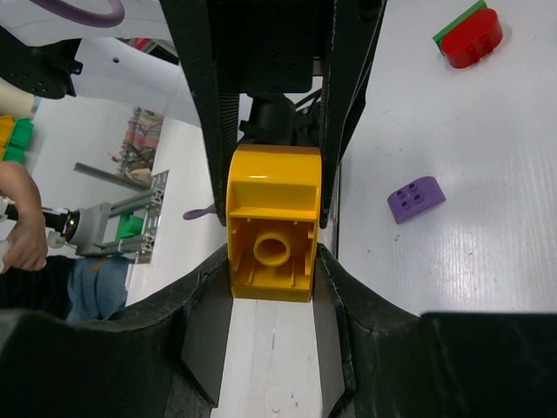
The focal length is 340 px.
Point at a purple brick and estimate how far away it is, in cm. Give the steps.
Pixel: (420, 195)
Endpoints: (390, 210), (438, 185)
Size in the image = sqrt((438 - 390)^2 + (210 - 185)^2) = 54 px
Physical size: about 6.1 cm
Depth = focal length * physical size / size in the image = 340 * 6.1 / 54 = 38.4 cm
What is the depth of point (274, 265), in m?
0.13
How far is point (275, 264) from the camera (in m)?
0.13
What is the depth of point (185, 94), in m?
0.39
